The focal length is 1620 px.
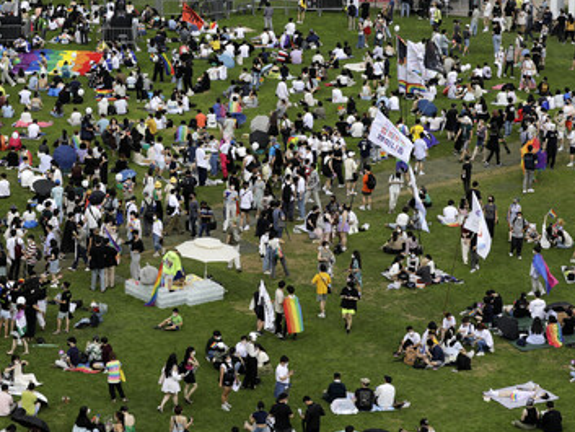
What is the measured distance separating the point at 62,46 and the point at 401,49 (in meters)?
13.7

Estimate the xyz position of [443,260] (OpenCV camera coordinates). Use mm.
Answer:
(4313, 1213, 44933)

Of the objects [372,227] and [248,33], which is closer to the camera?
[372,227]

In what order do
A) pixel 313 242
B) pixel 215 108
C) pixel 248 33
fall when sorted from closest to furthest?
pixel 313 242, pixel 215 108, pixel 248 33

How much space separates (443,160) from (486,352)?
16393 mm

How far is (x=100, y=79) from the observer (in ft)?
193

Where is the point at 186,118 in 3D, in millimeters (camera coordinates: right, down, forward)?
(-3520, -3407, 56409)

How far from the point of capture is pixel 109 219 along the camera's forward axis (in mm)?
43964

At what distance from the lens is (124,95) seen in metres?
57.3

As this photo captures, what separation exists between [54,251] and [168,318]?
15.5 ft

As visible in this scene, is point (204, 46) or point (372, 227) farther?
point (204, 46)

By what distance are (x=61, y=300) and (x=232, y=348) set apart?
457 centimetres

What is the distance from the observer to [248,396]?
1404 inches

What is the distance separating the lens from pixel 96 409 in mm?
34625

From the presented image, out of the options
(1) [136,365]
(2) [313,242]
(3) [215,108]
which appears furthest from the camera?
(3) [215,108]

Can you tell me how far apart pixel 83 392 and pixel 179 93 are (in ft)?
78.1

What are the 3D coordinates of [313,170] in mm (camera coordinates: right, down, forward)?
(775, -1358, 48288)

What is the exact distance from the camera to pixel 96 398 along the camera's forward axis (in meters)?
35.2

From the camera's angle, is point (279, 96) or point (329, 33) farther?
point (329, 33)

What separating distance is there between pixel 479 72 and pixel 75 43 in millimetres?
16032

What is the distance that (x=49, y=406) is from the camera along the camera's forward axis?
34560mm

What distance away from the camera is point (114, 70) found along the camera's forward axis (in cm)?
5976

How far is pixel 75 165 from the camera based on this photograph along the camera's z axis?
48.8 metres
